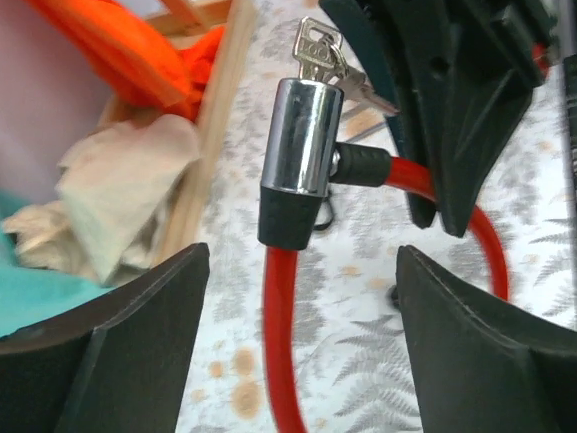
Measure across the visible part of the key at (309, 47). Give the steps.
True size ≈ 1.5 cm
Endpoints: (294, 45), (332, 52)
Size in pixels = √((332 − 294)² + (52 − 45)²) = 39 px
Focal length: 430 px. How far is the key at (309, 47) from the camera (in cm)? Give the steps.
Distance = focal length × true size ÷ size in pixels = 430 × 1.5 ÷ 39 = 16.5 cm
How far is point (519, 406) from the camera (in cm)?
6.5
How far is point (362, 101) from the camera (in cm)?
19.4
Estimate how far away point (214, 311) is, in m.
0.556
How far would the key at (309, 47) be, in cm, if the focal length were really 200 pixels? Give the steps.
Distance = focal length × true size ÷ size in pixels = 200 × 1.5 ÷ 39 = 7.7 cm
